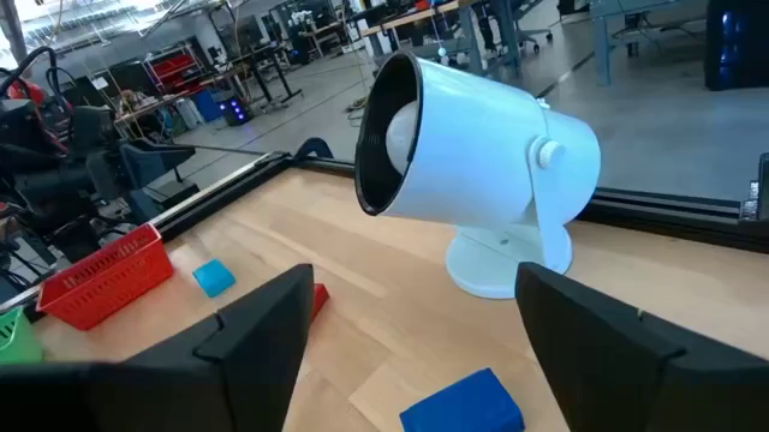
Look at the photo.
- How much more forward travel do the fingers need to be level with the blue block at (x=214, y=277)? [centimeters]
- 30.8 cm
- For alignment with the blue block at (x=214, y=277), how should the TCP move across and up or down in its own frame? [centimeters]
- left: 21.1 cm and down: 17.8 cm
